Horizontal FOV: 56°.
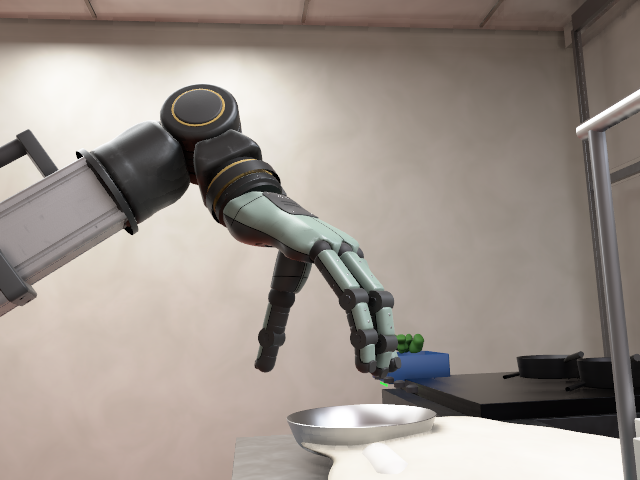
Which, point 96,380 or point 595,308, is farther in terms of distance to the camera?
point 595,308

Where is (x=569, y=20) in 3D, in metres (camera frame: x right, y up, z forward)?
(1.669, 1.468, 4.001)

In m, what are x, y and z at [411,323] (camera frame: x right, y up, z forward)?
(0.570, -0.520, 3.724)

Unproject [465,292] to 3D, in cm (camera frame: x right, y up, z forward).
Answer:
(92.3, -33.3, 379.4)

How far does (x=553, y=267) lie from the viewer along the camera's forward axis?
3.887 m

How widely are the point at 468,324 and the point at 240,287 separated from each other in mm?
1445

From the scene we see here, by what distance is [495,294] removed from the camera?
3815mm

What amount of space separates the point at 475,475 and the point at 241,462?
0.586 metres

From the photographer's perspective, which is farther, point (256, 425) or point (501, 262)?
point (501, 262)

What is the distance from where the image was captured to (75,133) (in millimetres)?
3650

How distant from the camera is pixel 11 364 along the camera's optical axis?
3.418 meters

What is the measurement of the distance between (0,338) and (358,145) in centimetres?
242.6

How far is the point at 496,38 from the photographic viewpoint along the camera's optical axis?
13.379 ft

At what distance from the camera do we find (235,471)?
4.105 ft

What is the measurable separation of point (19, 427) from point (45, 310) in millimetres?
664

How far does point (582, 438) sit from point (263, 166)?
3.444 feet

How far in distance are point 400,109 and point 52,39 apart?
2.234 metres

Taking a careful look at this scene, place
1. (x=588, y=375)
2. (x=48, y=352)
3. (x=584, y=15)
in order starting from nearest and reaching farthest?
(x=588, y=375) → (x=48, y=352) → (x=584, y=15)

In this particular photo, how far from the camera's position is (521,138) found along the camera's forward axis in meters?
3.993

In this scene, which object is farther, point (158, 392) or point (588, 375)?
point (158, 392)

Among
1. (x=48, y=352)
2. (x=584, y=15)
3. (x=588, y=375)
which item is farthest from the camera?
(x=584, y=15)

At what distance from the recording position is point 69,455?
3.385 meters

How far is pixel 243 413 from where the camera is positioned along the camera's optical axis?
3.529 m
